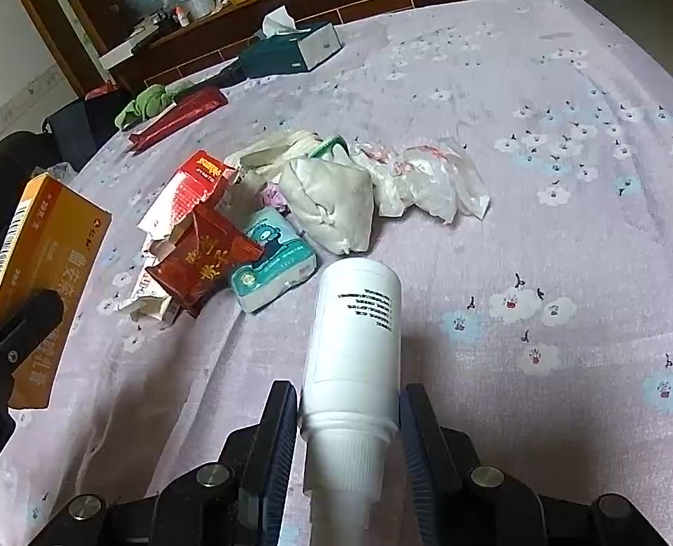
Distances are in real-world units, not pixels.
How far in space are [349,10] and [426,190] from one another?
1028mm

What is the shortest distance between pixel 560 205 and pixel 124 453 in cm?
30.7

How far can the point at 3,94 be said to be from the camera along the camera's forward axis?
1287 millimetres

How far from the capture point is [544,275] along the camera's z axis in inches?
8.19

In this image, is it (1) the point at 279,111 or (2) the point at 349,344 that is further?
(1) the point at 279,111

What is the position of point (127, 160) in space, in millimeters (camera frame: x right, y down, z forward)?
(-327, -177, 601)

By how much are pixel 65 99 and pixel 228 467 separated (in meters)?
2.080

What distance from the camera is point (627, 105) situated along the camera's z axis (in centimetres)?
28.2

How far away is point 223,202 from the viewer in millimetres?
283

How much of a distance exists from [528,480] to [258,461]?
116 mm

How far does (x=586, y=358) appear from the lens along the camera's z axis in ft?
0.550

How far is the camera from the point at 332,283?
14.2 centimetres

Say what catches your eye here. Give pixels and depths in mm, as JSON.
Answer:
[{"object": "small blue-green tissue pack", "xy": [272, 266], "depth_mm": 261}, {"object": "white plastic bottle", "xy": [353, 332], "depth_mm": 127}]

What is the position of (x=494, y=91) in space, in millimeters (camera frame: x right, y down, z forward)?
(150, -174, 365)

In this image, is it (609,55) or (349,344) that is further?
(609,55)

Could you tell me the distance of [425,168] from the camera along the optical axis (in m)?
0.238

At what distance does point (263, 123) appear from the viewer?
48.7 cm

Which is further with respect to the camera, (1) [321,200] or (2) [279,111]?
(2) [279,111]
